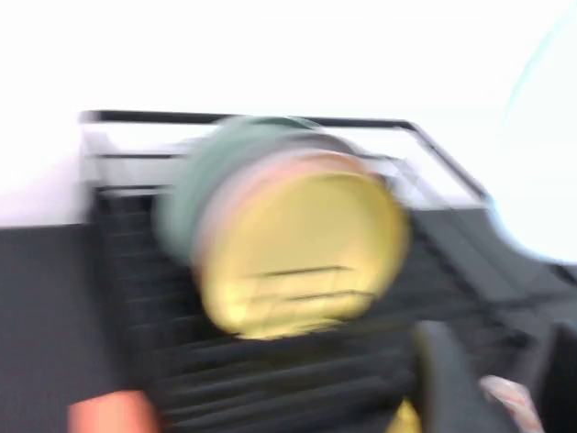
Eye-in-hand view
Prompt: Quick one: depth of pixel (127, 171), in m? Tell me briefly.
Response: Measured from the camera, pixel (127, 171) is 0.634m away.

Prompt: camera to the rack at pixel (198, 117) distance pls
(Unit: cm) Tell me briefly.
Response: The distance between the lens and the rack at pixel (198, 117) is 62.1cm.

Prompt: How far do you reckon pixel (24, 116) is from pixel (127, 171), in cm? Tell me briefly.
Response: In the real scene, pixel (24, 116) and pixel (127, 171) are separated by 12.2cm, point to point.

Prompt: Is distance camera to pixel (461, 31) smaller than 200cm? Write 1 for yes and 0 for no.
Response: 1

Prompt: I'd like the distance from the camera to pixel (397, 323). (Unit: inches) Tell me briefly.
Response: Pixel (397, 323) has a depth from the camera of 25.0in.

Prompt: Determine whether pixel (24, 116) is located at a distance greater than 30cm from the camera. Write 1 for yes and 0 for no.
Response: 1

